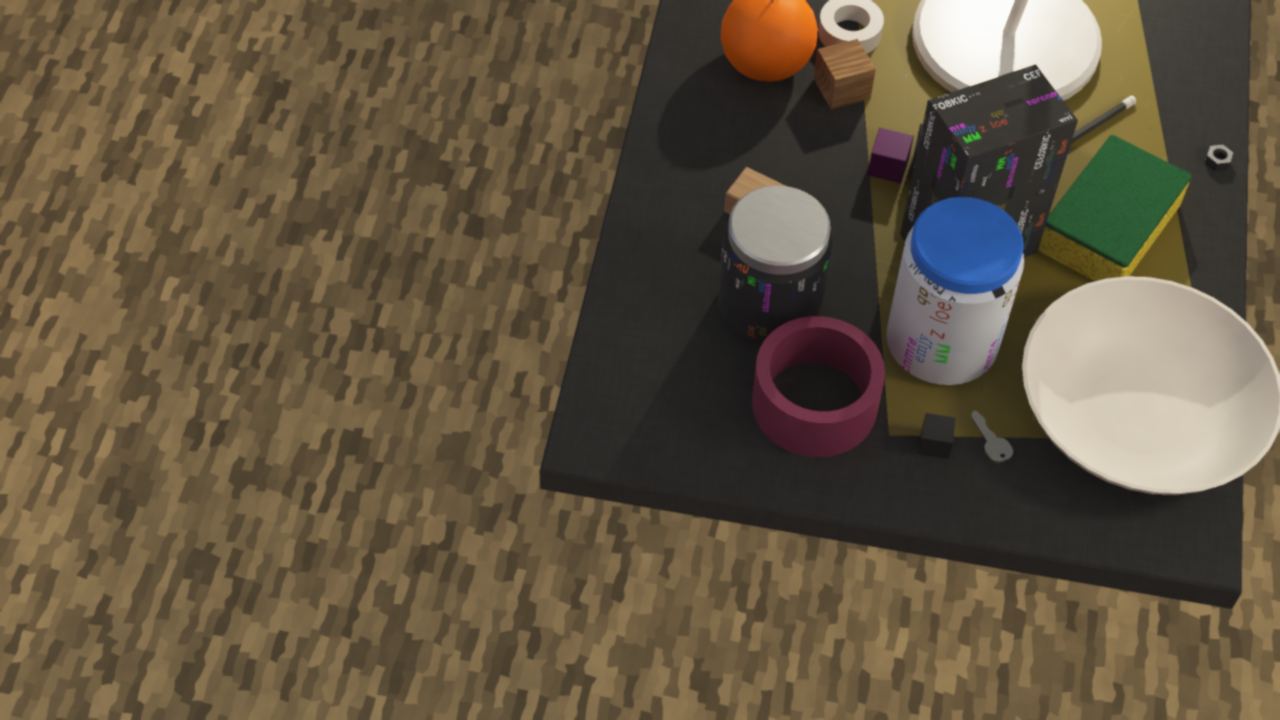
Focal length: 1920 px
Distance (the box at (994,150), the sponge at (1113,211)): 18 centimetres.
the box at (994,150) observed depth: 141 centimetres.
the sponge at (1113,211) distance from lens: 153 centimetres.
which farther the point at (772,297) vs the point at (950,611): The point at (950,611).
camera depth of the block at (937,435): 143 centimetres.
distance camera to the point at (1042,525): 142 centimetres.
the block at (937,435) / the point at (1270,633) distance: 101 centimetres.
